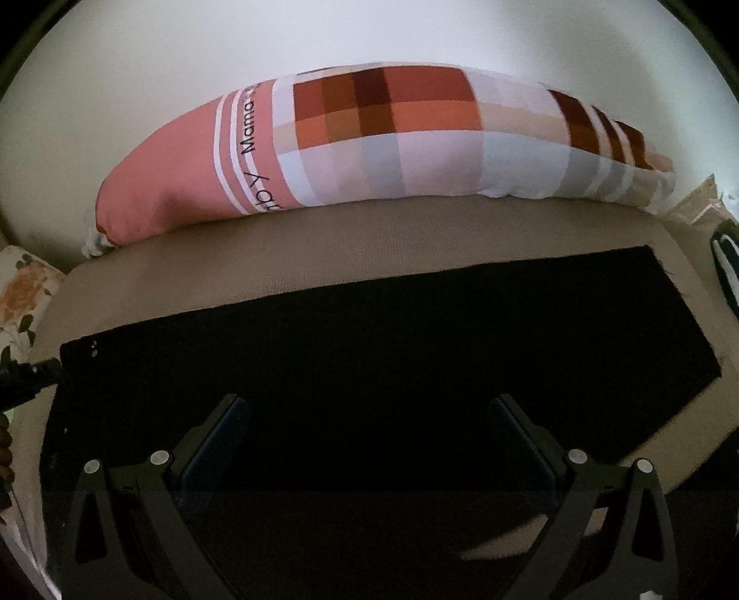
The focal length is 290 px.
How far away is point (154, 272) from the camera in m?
0.287

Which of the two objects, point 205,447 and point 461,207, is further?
point 461,207

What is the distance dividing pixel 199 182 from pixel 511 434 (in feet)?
1.175

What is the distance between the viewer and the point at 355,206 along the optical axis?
30.1cm

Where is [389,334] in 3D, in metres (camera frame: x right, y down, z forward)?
(0.015, 0.014, 0.199)

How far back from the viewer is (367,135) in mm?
222

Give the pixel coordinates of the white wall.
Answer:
[369, 33]

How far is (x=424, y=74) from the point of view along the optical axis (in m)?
0.197

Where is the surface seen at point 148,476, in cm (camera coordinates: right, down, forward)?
(-6.2, 4.6, 5.2)

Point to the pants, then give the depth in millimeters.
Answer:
[369, 333], 202 millimeters

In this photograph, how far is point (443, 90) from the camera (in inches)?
7.75

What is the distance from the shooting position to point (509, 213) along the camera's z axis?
0.275 m

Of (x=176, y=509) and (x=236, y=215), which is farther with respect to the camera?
(x=236, y=215)

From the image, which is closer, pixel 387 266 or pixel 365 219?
pixel 387 266

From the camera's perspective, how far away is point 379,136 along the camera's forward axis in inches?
8.75

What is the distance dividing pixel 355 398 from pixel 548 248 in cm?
23.3

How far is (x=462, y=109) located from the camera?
0.658 feet

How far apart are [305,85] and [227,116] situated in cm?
9.5

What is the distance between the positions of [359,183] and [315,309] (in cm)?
14.0

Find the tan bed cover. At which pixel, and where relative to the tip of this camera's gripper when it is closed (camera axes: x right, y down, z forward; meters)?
[323, 240], offset (-0.045, -0.109, 0.144)
